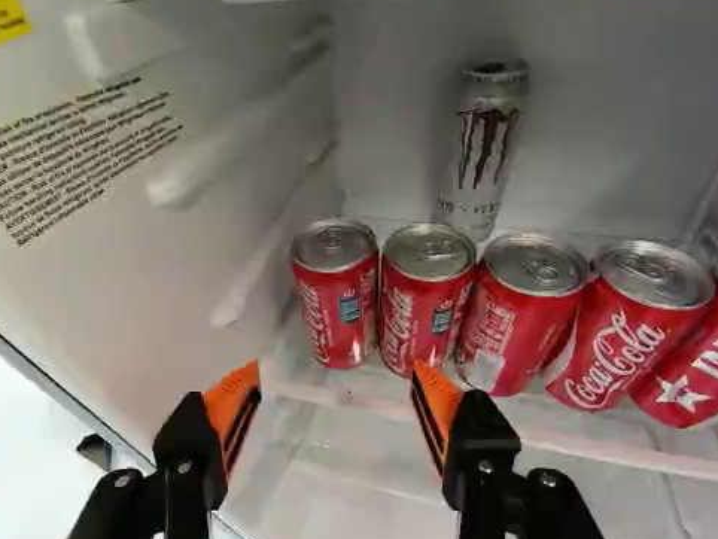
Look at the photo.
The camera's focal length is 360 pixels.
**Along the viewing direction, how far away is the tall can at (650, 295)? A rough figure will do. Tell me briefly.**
18cm, roughly.

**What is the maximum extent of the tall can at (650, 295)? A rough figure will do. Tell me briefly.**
Estimated 11cm.

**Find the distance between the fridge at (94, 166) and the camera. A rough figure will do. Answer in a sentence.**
I'd say 13cm.

